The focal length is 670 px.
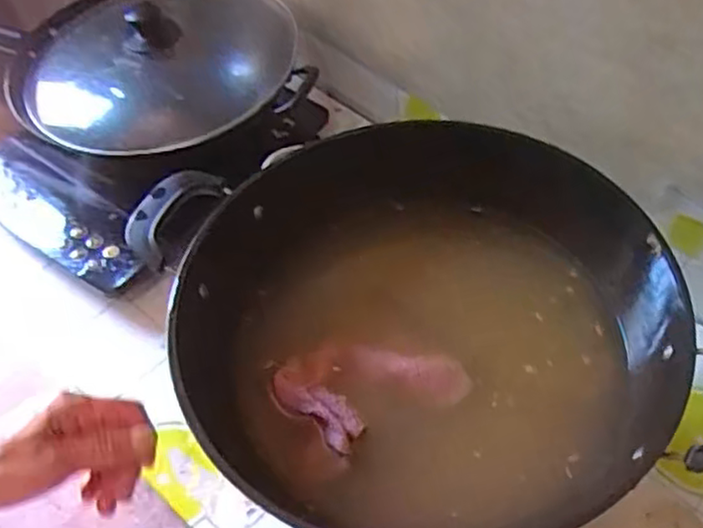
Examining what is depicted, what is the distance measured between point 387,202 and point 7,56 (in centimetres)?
54.9

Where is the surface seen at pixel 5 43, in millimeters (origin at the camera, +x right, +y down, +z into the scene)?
(-403, -255, 884)

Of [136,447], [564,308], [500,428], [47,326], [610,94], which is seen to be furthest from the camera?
[47,326]

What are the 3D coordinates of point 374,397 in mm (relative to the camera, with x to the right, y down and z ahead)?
(20, 106, 524)

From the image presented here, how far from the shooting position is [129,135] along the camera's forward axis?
2.577 ft

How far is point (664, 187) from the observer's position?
2.022 feet

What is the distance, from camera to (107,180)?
2.685 ft

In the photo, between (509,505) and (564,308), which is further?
(564,308)

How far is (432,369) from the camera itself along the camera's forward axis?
0.531m

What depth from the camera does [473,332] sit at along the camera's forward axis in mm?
555

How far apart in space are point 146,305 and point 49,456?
371mm

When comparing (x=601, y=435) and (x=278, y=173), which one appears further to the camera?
(x=278, y=173)

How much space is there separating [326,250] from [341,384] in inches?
4.97

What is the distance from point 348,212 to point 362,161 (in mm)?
46

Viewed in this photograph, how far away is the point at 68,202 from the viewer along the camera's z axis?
84.1cm

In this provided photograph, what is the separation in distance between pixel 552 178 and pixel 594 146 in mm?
117

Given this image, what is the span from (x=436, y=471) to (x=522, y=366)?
11.2cm

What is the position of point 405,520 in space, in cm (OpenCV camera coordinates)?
(4.0, 18.7, 47.2)

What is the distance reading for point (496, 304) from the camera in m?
0.567

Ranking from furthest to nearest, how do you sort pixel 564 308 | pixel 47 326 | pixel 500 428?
1. pixel 47 326
2. pixel 564 308
3. pixel 500 428

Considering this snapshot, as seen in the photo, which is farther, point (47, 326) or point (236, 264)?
point (47, 326)

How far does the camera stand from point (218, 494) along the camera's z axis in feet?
2.054

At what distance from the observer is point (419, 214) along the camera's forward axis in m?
0.614
